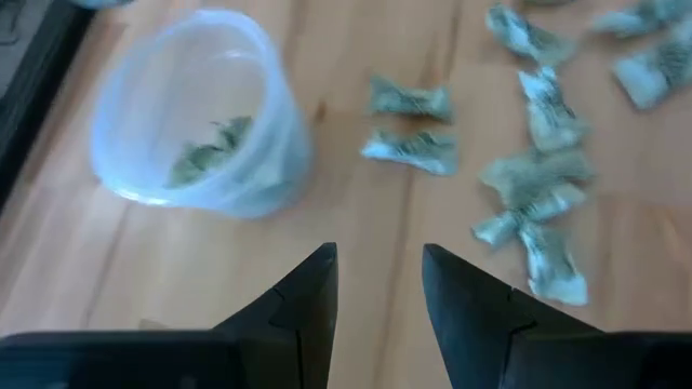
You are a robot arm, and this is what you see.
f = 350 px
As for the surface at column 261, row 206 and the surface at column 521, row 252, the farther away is the surface at column 261, row 206.
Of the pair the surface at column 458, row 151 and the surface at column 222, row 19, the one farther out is the surface at column 458, row 151.
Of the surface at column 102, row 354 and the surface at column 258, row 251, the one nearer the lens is the surface at column 102, row 354.
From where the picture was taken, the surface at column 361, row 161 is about 22.7 centimetres away.
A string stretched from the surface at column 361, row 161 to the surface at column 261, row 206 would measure 7.0 centimetres.
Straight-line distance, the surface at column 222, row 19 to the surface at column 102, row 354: 18.0 centimetres.
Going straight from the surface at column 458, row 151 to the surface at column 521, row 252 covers 6.7 centimetres.
